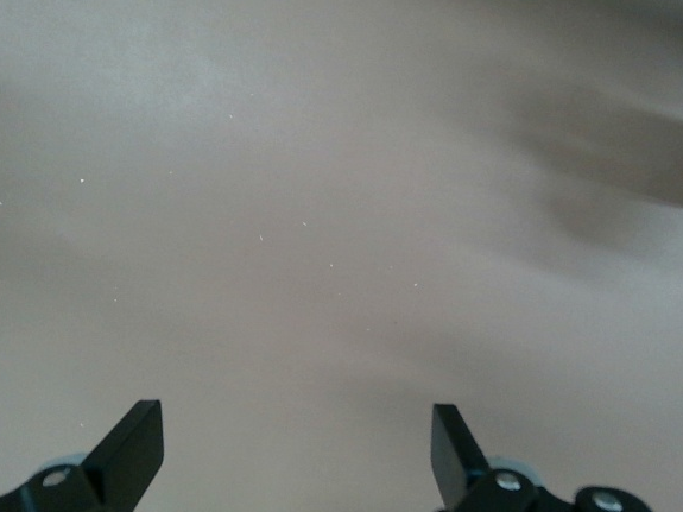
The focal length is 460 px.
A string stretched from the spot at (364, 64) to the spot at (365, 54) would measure 1.2 centimetres.
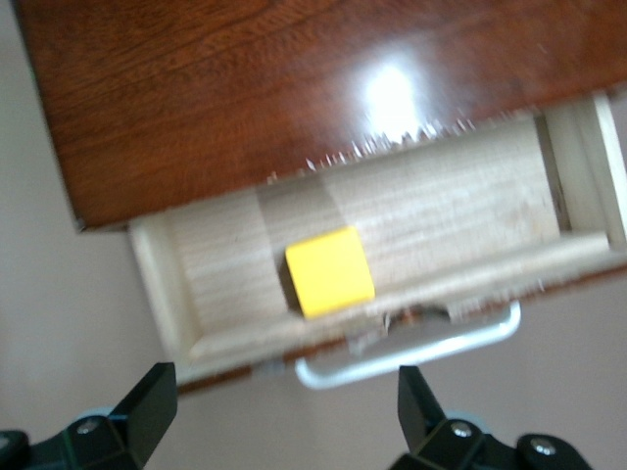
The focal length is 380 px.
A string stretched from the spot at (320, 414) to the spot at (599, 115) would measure 37.3 centimetres.
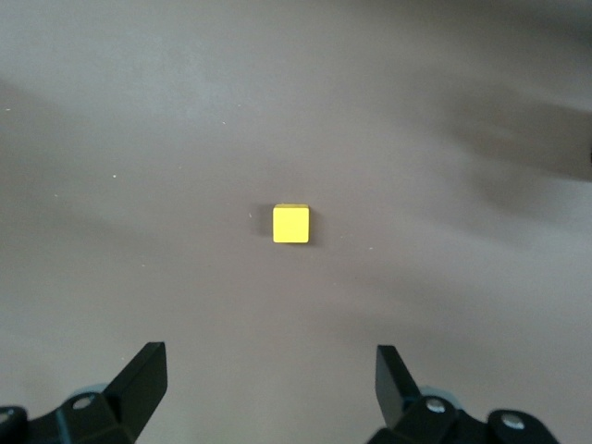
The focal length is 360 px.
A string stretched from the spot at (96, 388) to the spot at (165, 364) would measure 56.7 centimetres.
